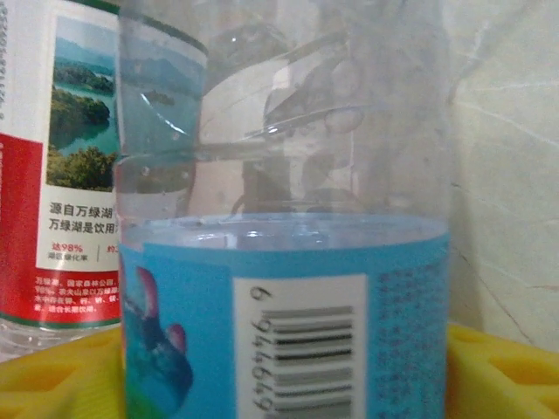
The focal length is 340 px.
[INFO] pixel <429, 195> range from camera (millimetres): 95
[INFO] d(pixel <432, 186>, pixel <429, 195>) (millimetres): 3
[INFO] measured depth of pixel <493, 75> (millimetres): 86
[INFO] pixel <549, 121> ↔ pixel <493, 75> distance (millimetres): 17
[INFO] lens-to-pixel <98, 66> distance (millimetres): 88
